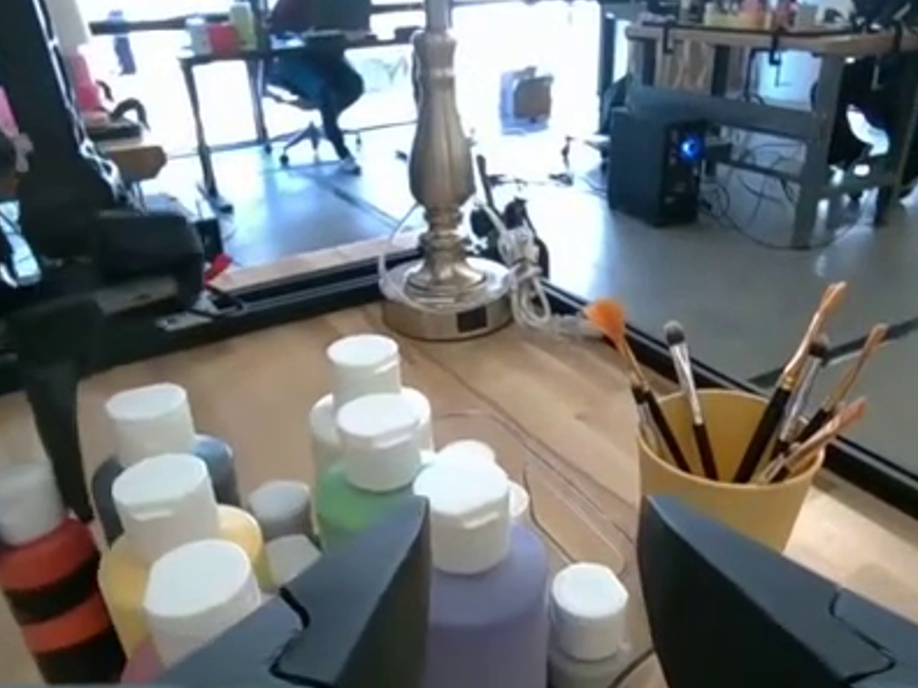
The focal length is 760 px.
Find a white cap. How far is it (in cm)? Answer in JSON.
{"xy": [161, 489], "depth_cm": 21.6}
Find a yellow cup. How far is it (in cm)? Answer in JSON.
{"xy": [754, 507], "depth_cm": 31.3}
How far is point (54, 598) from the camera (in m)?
0.259
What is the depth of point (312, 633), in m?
0.066
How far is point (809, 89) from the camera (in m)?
3.225
